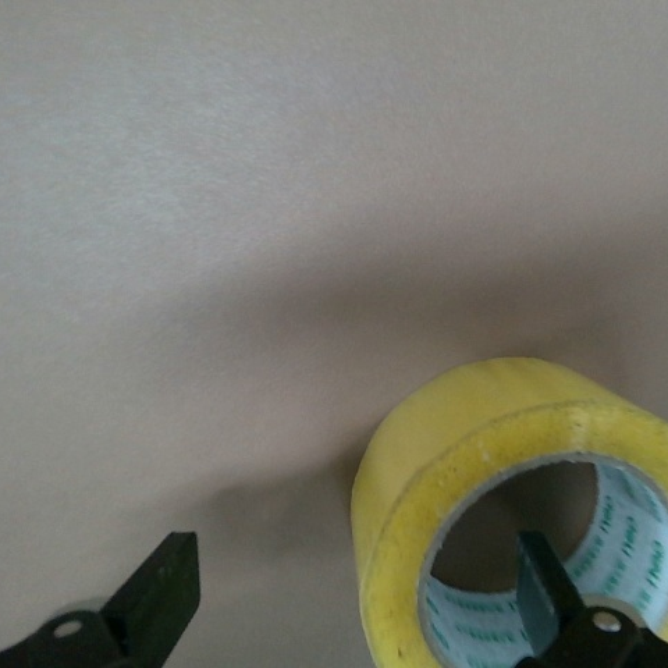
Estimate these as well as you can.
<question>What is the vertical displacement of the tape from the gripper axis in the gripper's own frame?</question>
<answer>up: 4.5 cm</answer>
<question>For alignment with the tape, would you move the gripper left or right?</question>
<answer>right</answer>
